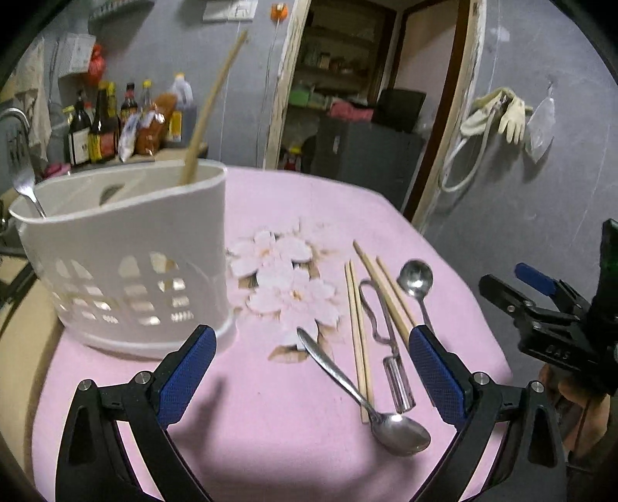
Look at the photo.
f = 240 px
The round-bowled spoon seen at [415, 276] lies at roughly 25.4 centimetres from the camera.
Between pixel [369, 287] and the white slotted utensil holder seen at [124, 251], the lens is nearest to the white slotted utensil holder seen at [124, 251].
The depth of the large spoon seen at [371, 406] is 14.9 centimetres.
The pink tablecloth seen at [270, 406] is at a depth of 13.7 centimetres.
Checking the metal peeler seen at [382, 328] against the dark cabinet seen at [363, 151], the farther from the camera turns out to be the dark cabinet.
Between pixel [421, 112] and pixel [291, 223], the one closer to the camera is pixel [291, 223].
From the camera's viewpoint, the farther of pixel [403, 81] and pixel [255, 74] is pixel [403, 81].
Going straight from the pink tablecloth seen at [270, 406] to the metal peeler seen at [382, 328] covers 12.7 centimetres.
